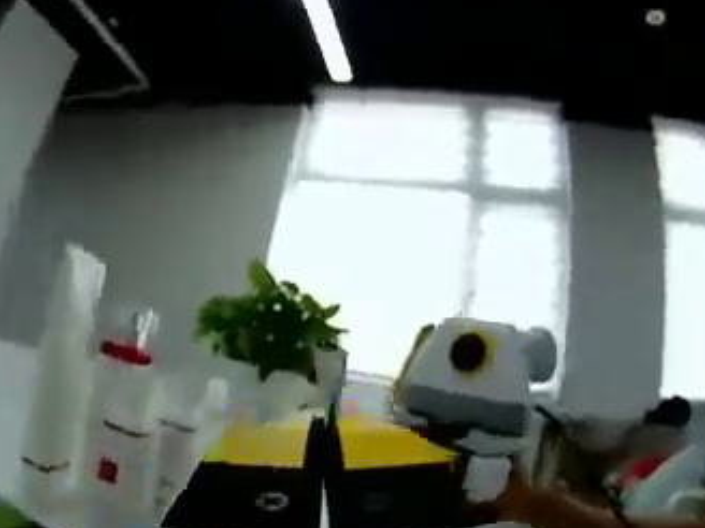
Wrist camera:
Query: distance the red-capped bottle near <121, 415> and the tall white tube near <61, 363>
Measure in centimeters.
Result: 5.4 cm
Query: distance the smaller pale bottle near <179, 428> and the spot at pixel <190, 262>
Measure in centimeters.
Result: 251.3 cm
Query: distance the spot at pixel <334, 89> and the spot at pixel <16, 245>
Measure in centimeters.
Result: 274.2 cm
